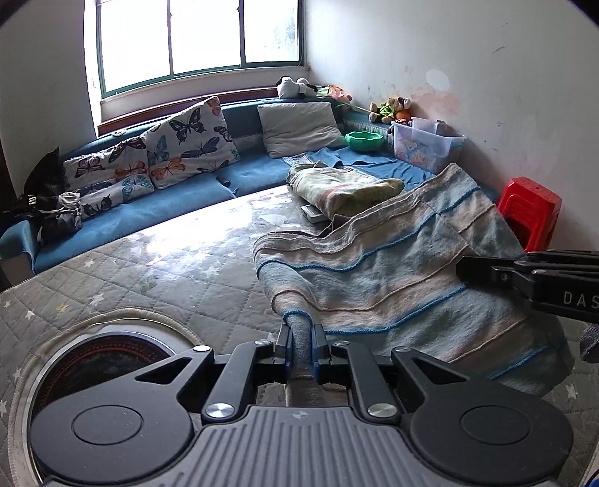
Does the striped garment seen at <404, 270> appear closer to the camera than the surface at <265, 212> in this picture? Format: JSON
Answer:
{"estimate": true}
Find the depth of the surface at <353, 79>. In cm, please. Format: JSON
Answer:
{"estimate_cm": 198.9}
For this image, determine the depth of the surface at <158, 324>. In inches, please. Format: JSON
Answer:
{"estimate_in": 11.5}
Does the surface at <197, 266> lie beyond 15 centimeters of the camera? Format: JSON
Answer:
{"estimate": true}
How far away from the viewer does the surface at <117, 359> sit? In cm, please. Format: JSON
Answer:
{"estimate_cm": 24.9}
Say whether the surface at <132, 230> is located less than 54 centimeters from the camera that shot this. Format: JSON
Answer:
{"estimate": false}
